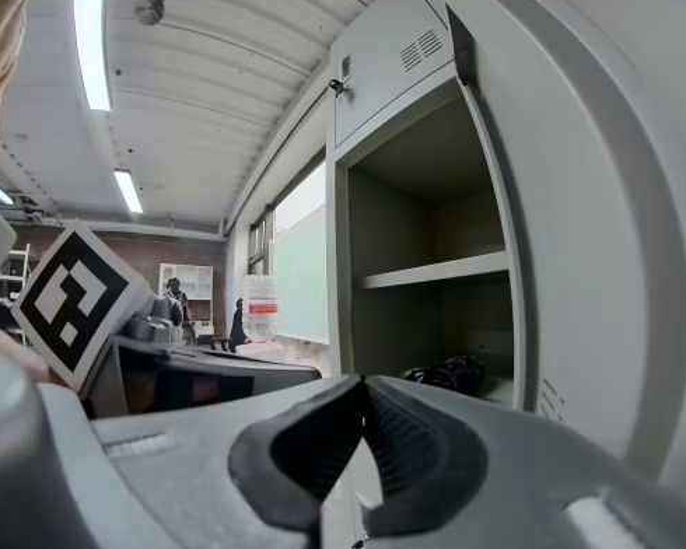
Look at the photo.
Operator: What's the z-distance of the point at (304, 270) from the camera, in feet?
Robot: Its depth is about 7.4 feet.
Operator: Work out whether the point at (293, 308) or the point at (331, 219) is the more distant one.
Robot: The point at (293, 308) lies farther out.
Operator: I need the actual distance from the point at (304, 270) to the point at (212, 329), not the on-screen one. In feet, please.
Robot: Just about 9.8 feet.
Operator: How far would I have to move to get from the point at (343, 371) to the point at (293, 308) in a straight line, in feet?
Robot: Best guess: 7.3 feet.
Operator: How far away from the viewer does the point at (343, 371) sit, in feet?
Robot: Around 1.1 feet.
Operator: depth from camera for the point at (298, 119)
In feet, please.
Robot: I'd say 5.5 feet.
